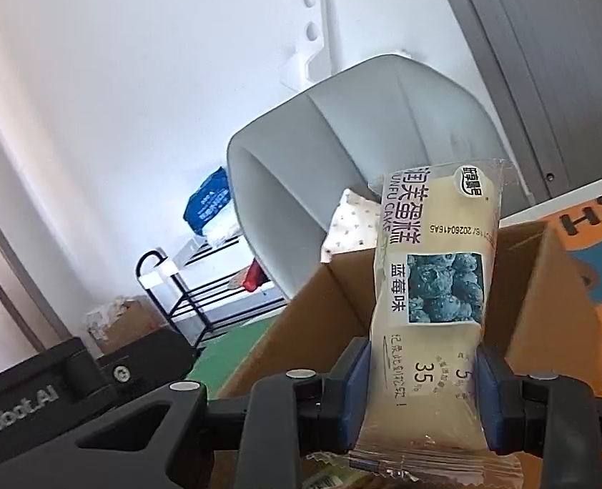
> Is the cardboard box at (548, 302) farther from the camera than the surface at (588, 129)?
No
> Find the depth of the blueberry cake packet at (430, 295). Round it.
13 cm.
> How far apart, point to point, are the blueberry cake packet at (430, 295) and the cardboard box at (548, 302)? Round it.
It's about 10 cm.
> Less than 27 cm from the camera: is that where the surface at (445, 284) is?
Yes
